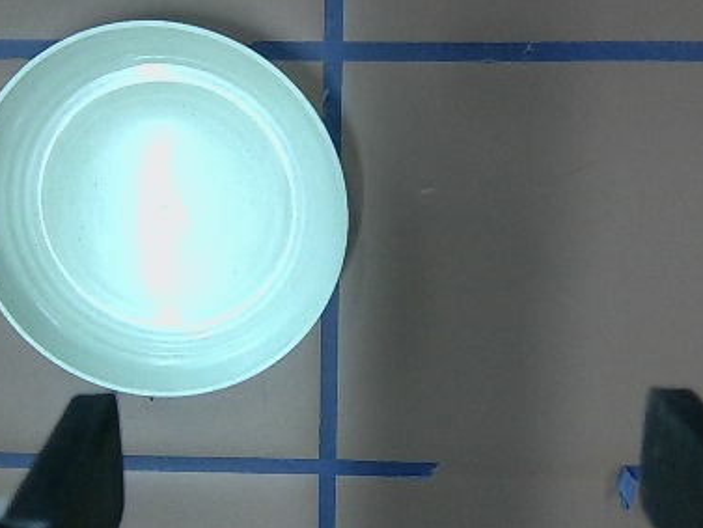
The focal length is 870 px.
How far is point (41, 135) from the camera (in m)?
0.452
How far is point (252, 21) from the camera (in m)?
0.446
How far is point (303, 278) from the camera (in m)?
0.460
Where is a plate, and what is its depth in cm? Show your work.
Pixel: (159, 196)
Opposite edges: (156, 23), (156, 394)
Span in the image = 394 − 23 = 371 px
Physical span ≈ 19.6 cm
Depth = focal length × physical span ÷ span in the image = 870 × 19.6 ÷ 371 = 46.0 cm
